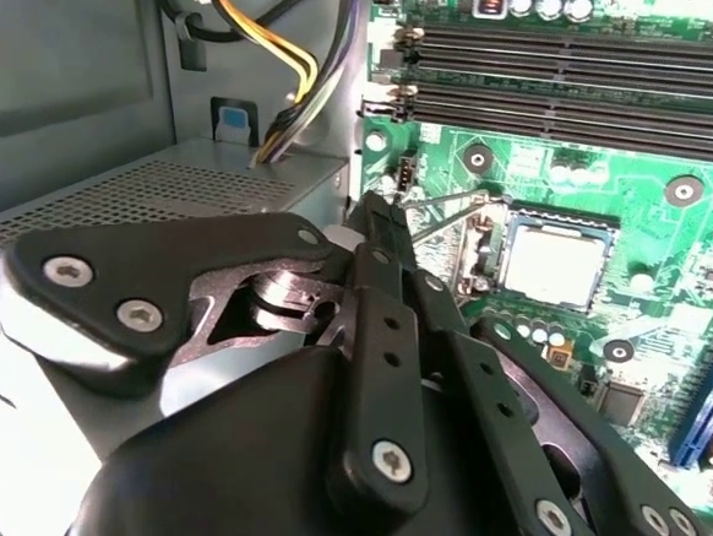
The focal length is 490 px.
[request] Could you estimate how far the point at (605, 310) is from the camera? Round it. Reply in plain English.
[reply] The depth of the point at (605, 310) is 0.21 metres.
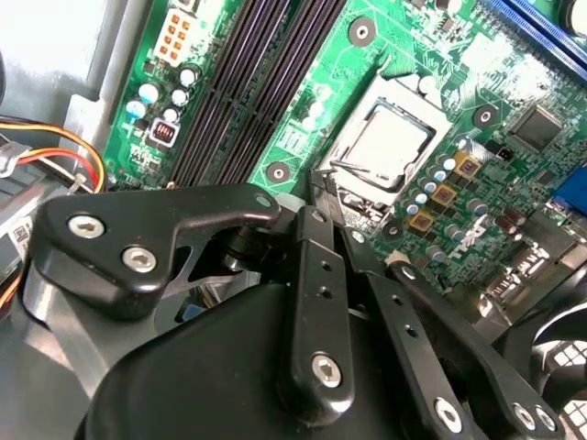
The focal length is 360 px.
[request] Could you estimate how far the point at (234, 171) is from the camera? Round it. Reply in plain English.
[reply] The depth of the point at (234, 171) is 0.18 metres.
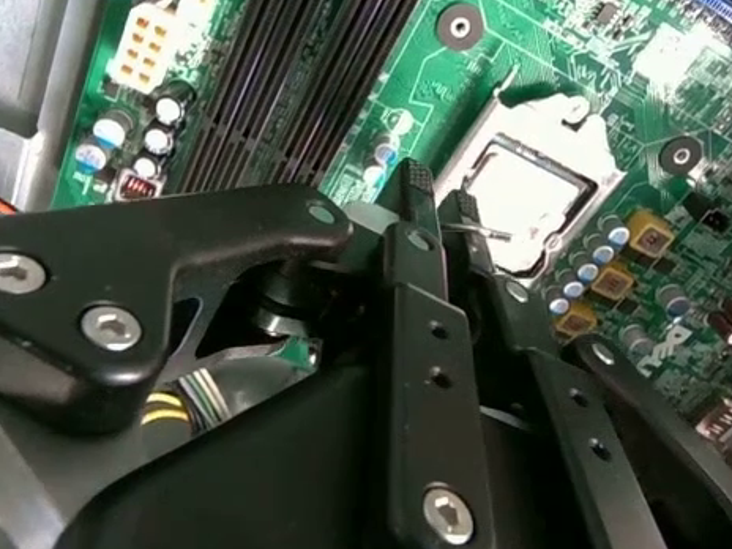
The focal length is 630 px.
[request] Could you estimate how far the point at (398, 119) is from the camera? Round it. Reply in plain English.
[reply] The depth of the point at (398, 119) is 0.17 metres.
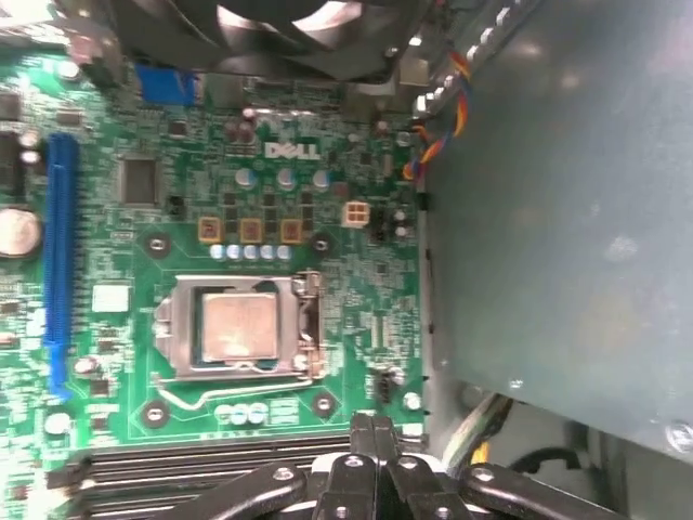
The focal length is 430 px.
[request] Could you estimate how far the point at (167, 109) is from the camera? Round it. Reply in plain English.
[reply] The depth of the point at (167, 109) is 0.20 metres.
